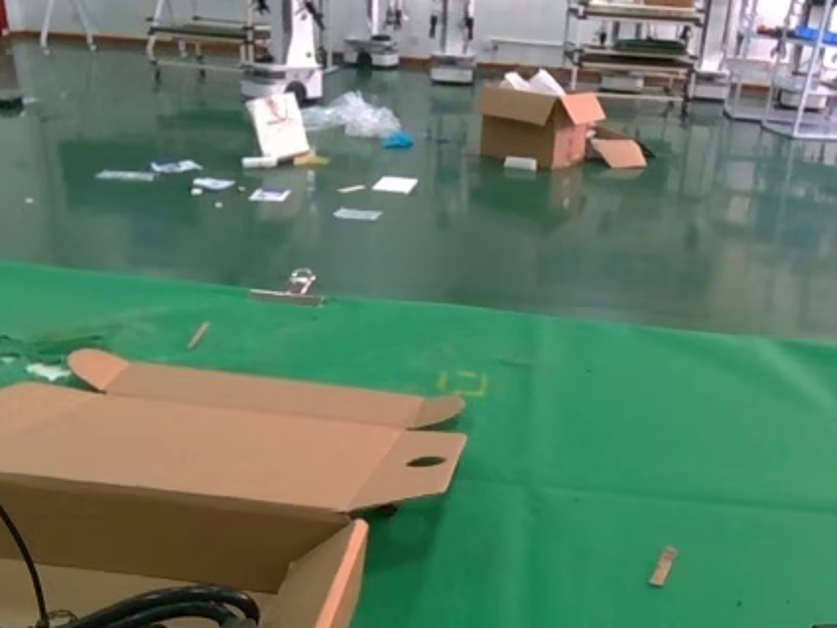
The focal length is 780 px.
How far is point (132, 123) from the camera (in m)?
4.378
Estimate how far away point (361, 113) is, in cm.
466.8
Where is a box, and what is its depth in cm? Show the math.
Position in the image: (542, 128)
Opposite edges: (483, 123), (585, 132)
Size in the image = √((585 − 483)² + (132 − 123)²) = 102 px
Physical size ≈ 55.8 cm
Distance = focal length × physical size / size in the image = 780 × 55.8 / 102 = 426.7 cm
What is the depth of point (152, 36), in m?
5.612
